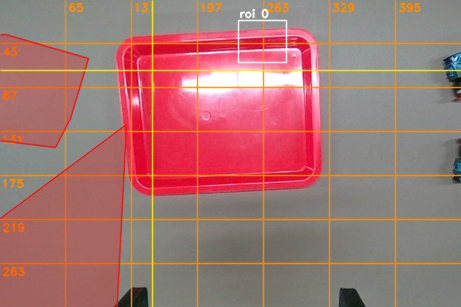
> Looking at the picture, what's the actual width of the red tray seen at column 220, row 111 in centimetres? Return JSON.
{"estimate_cm": 32.9}
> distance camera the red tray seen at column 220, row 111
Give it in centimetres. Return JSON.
{"estimate_cm": 56.4}
